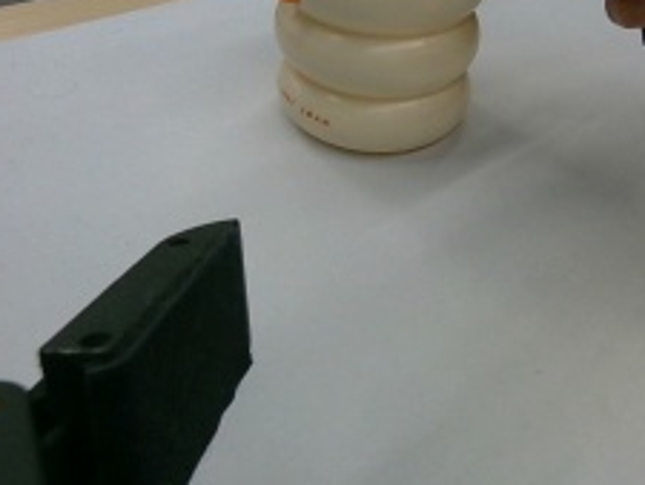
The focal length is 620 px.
If I'm looking through this camera, how far away is the surface at column 457, row 127? No need to be exact. Use a full sentence. Looking through the camera, the surface at column 457, row 127 is about 13 inches away.
Range to the surface at column 548, row 44? No need to be exact. Use a full sentence. The surface at column 548, row 44 appears at a camera distance of 16 inches.
Compute the depth of the surface at column 419, row 354 in camera coordinates. No need to be exact. Use a full sentence. From the lens, the surface at column 419, row 354 is about 9 inches away.
